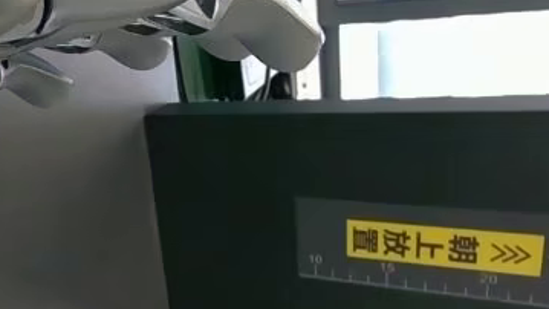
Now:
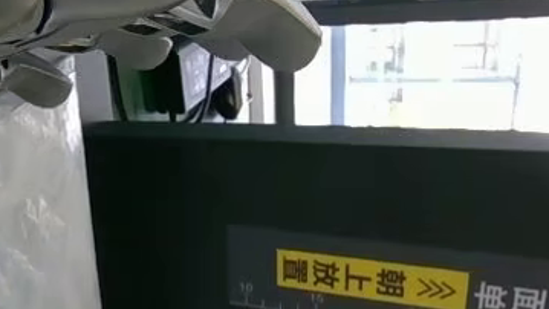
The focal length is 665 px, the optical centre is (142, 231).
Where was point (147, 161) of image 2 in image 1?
[216, 138]
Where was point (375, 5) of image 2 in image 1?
[422, 0]
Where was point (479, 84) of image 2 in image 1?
[533, 78]
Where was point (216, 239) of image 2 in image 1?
[285, 213]
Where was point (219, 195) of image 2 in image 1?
[288, 168]
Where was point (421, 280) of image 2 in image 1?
[494, 245]
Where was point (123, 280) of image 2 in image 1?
[191, 258]
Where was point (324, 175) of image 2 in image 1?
[394, 144]
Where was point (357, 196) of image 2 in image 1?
[427, 164]
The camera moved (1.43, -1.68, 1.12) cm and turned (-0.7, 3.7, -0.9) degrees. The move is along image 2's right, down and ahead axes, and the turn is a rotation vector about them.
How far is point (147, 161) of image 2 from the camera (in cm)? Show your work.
Same point in image 1: (216, 138)
Lens distortion: small
Corrected for the turn = (216, 138) rotated by (0.7, -3.7, 0.9) degrees = (174, 131)
Disparity in y = 131 - 161 = -30 px
Pixels from centre = 131 - 231 = -100 px
Depth = (focal length * move down - pixels from centre * move ahead) / disparity = (665 * (-1.68) - (-100) * 1.12) / (-30) = (-1117.2 - (-112)) / (-30) = -1005.2 / (-30) = 33.5 cm
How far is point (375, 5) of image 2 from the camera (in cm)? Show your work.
Same point in image 1: (422, 0)
Lens distortion: small
Corrected for the turn = (422, 0) rotated by (0.7, -3.7, 0.9) degrees = (377, 1)
Disparity in y = 1 - 5 = -4 px, too small to triangulate
Estimated depth: about 264.6 cm
